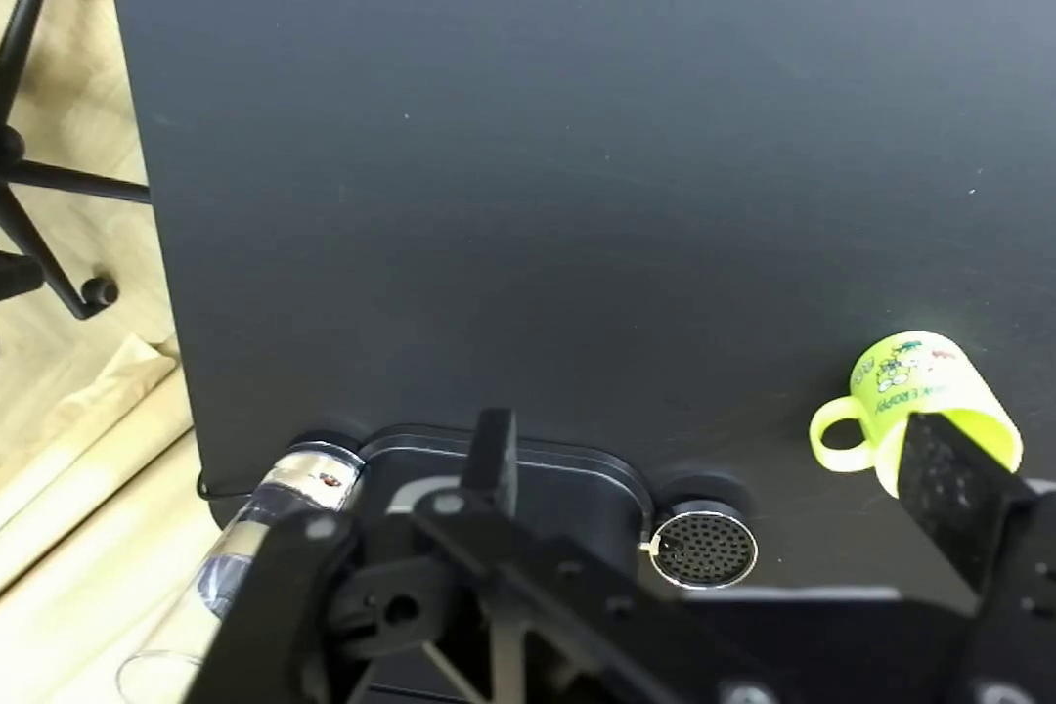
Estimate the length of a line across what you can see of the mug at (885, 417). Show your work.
Physical size ~ 12.5 cm
Edges: (810, 434), (992, 394)
Size in the image = sqrt((992 - 810)**2 + (434 - 394)**2) = 186 px
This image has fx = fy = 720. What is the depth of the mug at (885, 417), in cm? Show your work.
Depth = focal length * physical size / size in the image = 720 * 12.5 / 186 = 48.4 cm
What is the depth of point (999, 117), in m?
0.441
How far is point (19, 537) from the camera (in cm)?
102.7
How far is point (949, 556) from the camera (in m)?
0.140
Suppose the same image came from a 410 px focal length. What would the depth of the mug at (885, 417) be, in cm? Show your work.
Depth = focal length * physical size / size in the image = 410 * 12.5 / 186 = 27.6 cm
